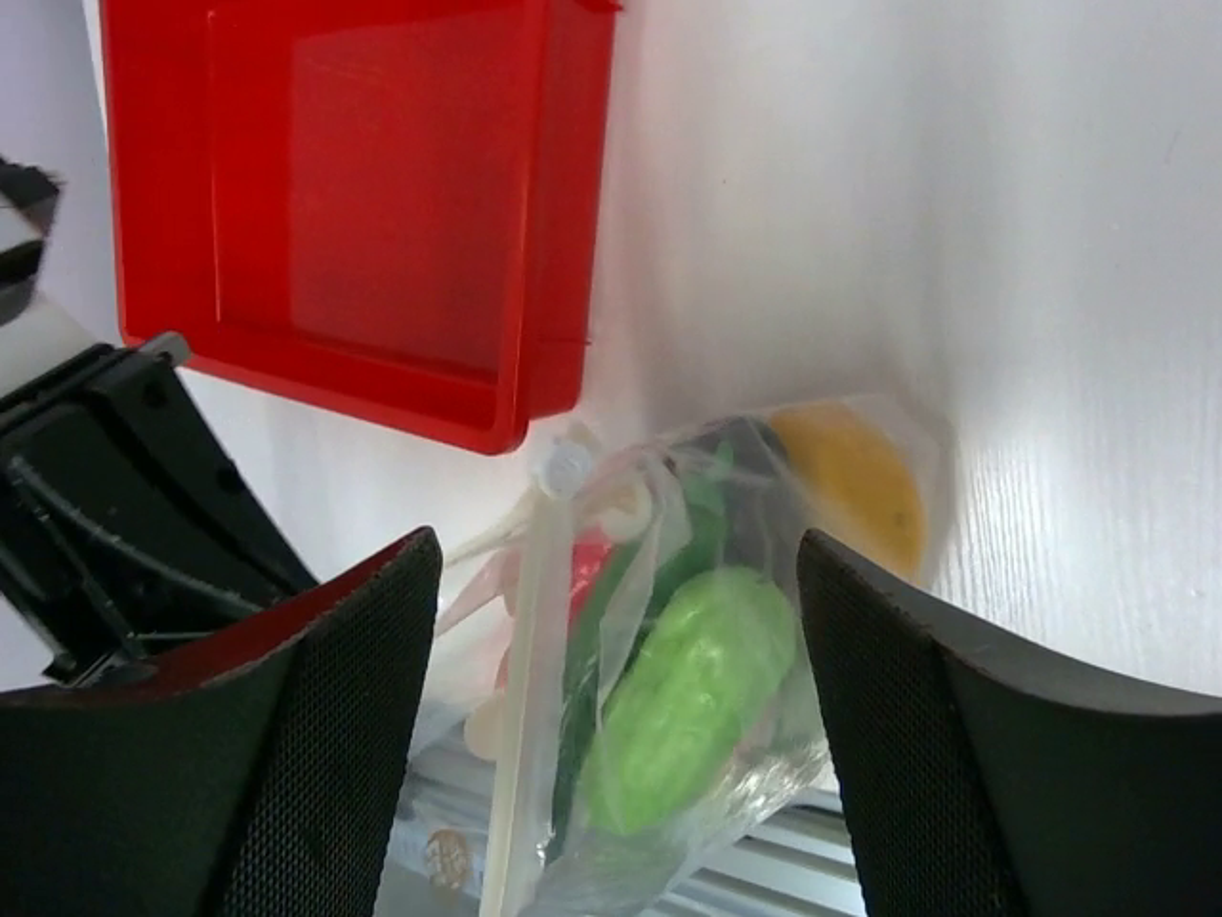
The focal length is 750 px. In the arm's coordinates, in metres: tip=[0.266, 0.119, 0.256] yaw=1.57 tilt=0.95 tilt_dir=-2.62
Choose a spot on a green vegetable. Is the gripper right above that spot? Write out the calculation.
Green vegetable: at (694, 663)
Going straight down, the gripper lands at: (882, 462)
Gap right in the image ≈ -0.021 m
Gap up in the image ≈ -0.052 m
Image right, in the arm's axes = (cos(yaw), sin(yaw)) = (cos(1.57), sin(1.57)) = (0.001, 1.000)
Image up, in the arm's axes = (-sin(yaw), cos(yaw)) = (-1.000, 0.001)
Move = gap right · image right + gap up · image up = -0.021 · (0.001, 1.000) + (-0.052) · (-1.000, 0.001) = (0.052, -0.021) m
Target = tip + move = (0.266, 0.119) + (0.052, -0.021) = (0.318, 0.098) m
Length of the move = √(0.052² + (-0.021)²) = 0.056 m
Lined up (within 0.02 m)? 0.056 ≥ 0.02, so no
